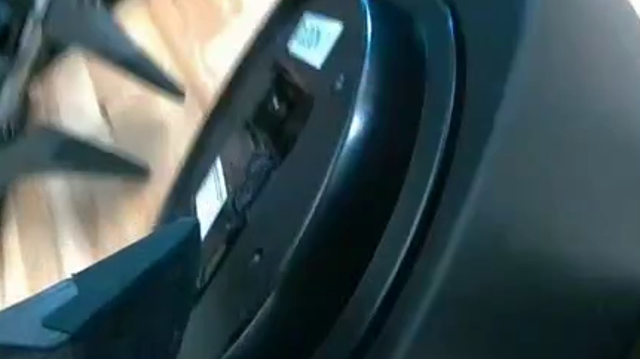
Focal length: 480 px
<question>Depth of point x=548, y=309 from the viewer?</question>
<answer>6.1 centimetres</answer>
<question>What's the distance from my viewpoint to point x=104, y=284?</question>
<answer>7.5 centimetres</answer>
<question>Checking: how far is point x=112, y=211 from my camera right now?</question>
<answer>29.2 centimetres</answer>
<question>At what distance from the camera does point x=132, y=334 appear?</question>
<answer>7.8 centimetres</answer>
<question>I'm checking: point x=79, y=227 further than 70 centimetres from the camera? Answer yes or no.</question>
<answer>No</answer>
